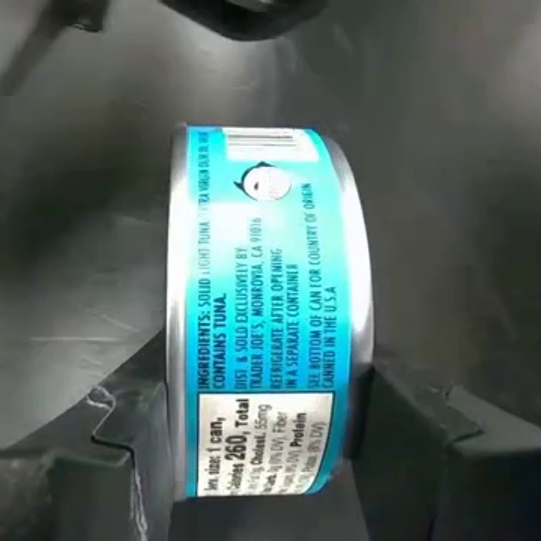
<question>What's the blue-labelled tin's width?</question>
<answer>0.035 m</answer>
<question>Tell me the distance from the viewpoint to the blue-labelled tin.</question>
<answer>0.081 m</answer>
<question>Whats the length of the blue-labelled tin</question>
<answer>0.072 m</answer>
